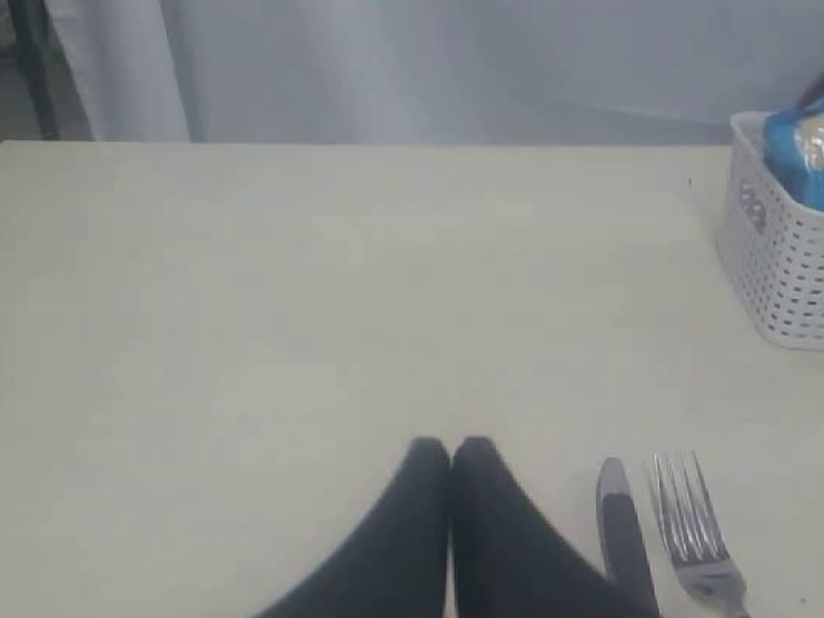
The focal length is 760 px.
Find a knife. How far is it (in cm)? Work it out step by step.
Position in the image: (626, 534)
Opposite edges: (600, 543), (641, 534)
Span in the image = sqrt((641 - 600)^2 + (543 - 534)^2) = 42 px
Actual span: about 1.7 cm
Distance from the camera = focal length * actual span / span in the image = 760 * 1.7 / 42 = 30.8 cm
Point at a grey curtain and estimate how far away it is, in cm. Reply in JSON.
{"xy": [504, 45], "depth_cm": 74.7}
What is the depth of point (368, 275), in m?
0.501
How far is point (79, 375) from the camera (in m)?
0.410
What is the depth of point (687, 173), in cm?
64.5
